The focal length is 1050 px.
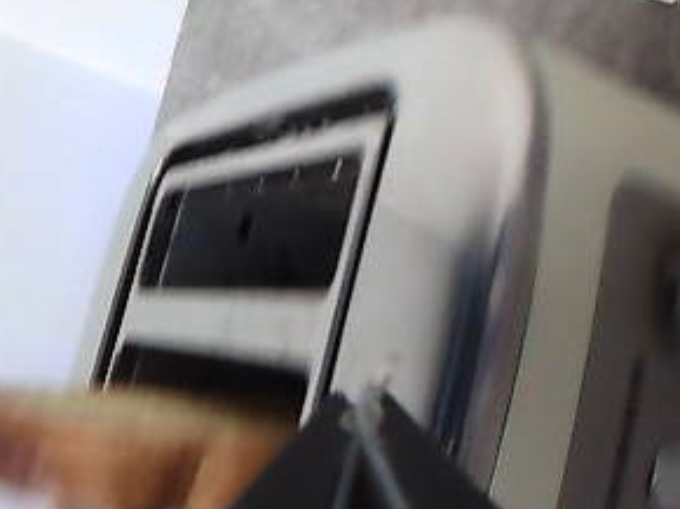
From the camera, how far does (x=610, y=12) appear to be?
0.490 metres

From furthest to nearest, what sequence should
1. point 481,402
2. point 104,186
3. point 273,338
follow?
point 104,186 → point 273,338 → point 481,402

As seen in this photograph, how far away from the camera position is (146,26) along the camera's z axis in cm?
143.9

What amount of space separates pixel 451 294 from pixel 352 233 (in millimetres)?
43

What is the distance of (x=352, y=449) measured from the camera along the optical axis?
11.3 cm

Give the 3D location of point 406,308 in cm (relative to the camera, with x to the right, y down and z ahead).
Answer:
(1.4, 1.1, 22.5)

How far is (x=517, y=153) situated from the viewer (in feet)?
0.693

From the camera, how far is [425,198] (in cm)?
23.0

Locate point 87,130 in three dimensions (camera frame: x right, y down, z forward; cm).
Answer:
(-36.8, -18.3, 155.5)

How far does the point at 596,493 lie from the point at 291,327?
0.283ft

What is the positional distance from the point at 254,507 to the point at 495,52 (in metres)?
0.151

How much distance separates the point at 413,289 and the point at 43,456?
0.092 metres

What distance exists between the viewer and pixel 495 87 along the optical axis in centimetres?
22.2

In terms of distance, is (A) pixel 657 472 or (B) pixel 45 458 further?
(B) pixel 45 458

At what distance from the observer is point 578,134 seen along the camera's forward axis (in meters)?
0.218

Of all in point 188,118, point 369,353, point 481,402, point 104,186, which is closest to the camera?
point 481,402

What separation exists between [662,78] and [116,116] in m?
1.221

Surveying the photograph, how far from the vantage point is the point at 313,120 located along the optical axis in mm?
290

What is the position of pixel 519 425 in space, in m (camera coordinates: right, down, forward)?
(0.035, 0.033, 0.205)

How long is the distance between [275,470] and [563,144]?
128mm

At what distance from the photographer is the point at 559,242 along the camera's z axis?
210 millimetres

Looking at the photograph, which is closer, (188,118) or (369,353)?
(369,353)

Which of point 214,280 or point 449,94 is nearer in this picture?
point 449,94
